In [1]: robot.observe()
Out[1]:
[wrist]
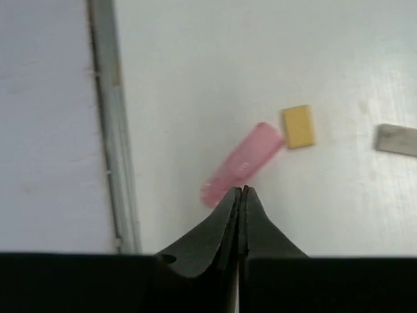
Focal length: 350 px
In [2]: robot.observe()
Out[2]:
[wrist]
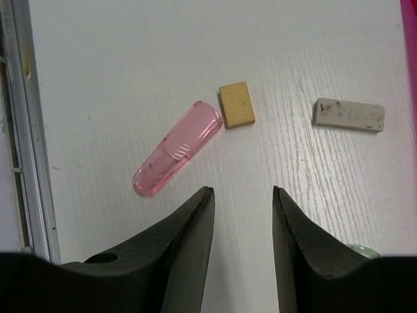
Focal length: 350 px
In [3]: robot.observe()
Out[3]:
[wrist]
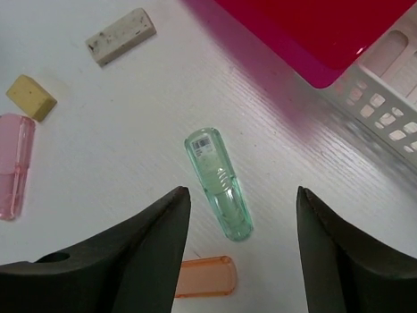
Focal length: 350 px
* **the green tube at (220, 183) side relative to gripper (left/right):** left
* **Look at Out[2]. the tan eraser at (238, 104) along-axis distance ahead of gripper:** 12 centimeters
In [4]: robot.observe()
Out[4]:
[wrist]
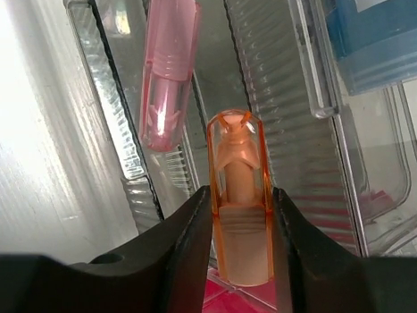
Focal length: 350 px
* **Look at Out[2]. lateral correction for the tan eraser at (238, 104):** left 1 centimeter
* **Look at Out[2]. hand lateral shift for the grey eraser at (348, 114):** right 8 centimeters
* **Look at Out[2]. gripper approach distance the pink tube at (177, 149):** 9 centimeters
